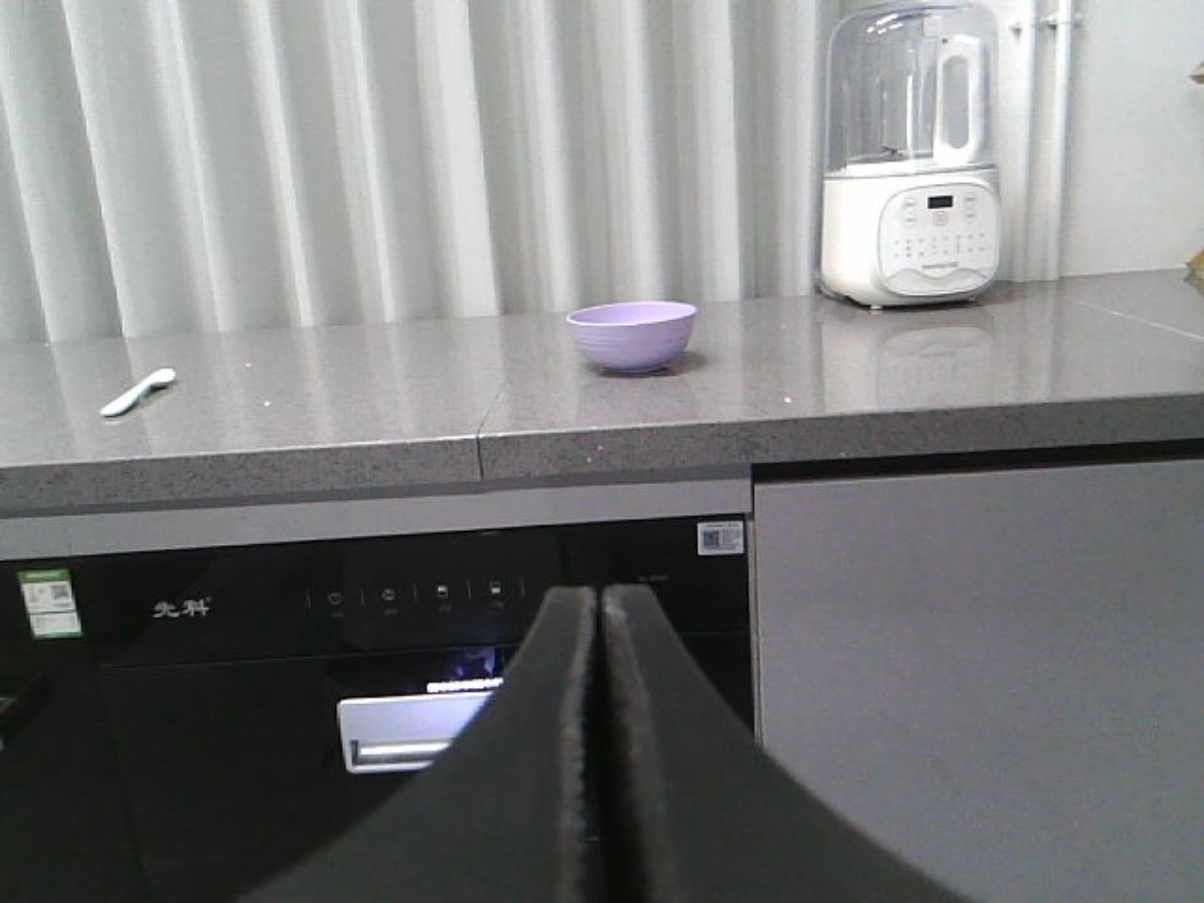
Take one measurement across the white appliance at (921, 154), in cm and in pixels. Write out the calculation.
Real span ≈ 21.2 cm
Endpoints: (826, 154), (992, 154)
Apparent span = 992 - 826 = 166 px
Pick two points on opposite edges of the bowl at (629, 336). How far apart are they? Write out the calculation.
Real span ≈ 11.3 cm
Endpoints: (574, 336), (689, 336)
Apparent span = 689 - 574 = 115 px
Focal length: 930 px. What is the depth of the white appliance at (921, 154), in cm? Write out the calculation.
Depth = focal length × real span / apparent span = 930 × 21.2 / 166 = 118.8 cm
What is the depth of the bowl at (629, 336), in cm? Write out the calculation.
Depth = focal length × real span / apparent span = 930 × 11.3 / 115 = 91.4 cm
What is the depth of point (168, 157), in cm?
137.3
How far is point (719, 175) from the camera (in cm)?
132.5
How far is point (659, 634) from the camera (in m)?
0.103
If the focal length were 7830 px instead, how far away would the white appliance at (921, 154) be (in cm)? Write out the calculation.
Depth = focal length × real span / apparent span = 7830 × 21.2 / 166 = 1000.0 cm
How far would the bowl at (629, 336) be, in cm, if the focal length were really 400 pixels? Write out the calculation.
Depth = focal length × real span / apparent span = 400 × 11.3 / 115 = 39.3 cm
